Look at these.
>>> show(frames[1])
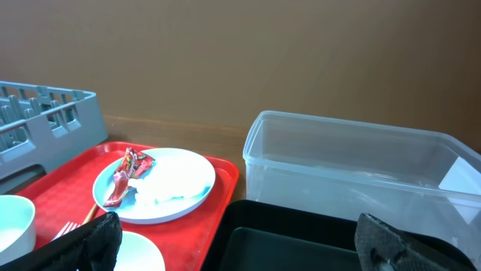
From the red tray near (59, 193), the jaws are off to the right as seen in the photo.
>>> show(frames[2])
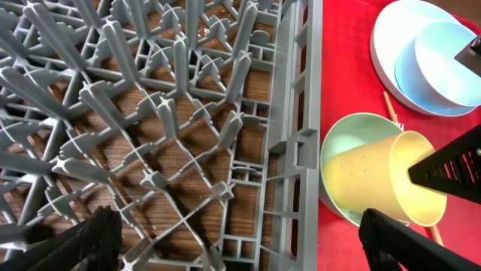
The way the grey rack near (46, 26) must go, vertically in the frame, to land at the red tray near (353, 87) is down.
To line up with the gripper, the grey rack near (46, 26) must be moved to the right in this image.
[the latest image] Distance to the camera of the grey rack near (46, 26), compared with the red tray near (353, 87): closer.
